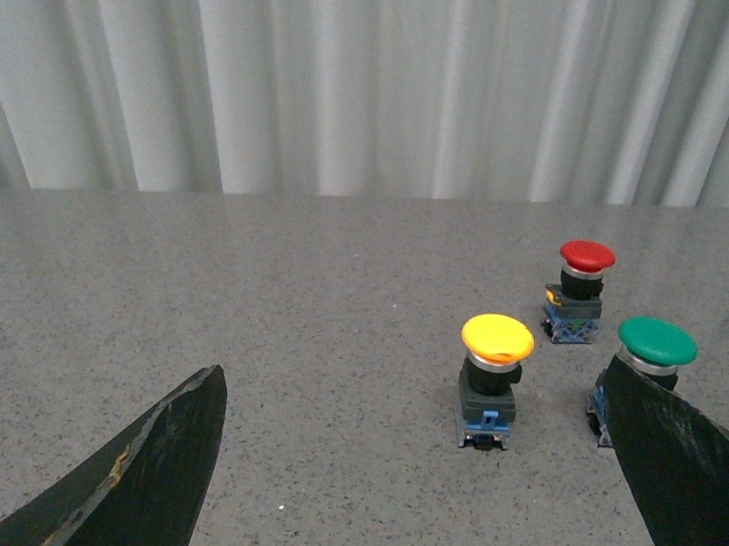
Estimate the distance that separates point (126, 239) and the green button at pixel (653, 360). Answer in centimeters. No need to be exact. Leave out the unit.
53
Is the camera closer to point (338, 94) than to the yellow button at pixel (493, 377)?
No.
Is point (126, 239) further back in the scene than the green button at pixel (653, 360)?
Yes.
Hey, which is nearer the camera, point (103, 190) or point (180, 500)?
point (180, 500)
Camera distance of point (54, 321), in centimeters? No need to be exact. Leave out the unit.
38
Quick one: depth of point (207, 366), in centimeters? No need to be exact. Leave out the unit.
34
